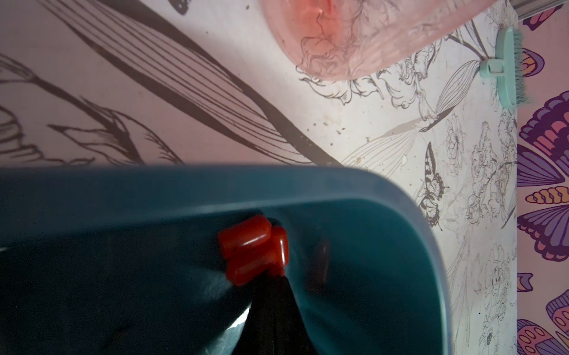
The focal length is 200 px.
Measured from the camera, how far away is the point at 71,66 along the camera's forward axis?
0.200 ft

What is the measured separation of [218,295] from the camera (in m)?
0.09

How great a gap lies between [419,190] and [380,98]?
0.09 meters

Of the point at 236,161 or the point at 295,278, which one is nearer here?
the point at 236,161

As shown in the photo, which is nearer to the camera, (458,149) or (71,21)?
(71,21)

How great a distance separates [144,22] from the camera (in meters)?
0.07

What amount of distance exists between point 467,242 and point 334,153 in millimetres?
250

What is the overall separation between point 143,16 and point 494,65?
40.0cm

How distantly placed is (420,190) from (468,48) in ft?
0.60

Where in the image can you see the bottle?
(354, 37)

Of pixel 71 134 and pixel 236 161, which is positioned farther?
pixel 236 161

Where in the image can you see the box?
(277,187)

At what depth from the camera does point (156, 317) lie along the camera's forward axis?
7.3 centimetres

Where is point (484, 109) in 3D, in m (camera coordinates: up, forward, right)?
(0.081, 0.263, 0.277)

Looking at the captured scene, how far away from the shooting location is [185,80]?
0.08 metres

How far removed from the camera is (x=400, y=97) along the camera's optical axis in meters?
0.15

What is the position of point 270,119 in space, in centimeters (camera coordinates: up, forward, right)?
(2.5, 9.6, -0.2)

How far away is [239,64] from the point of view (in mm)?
88
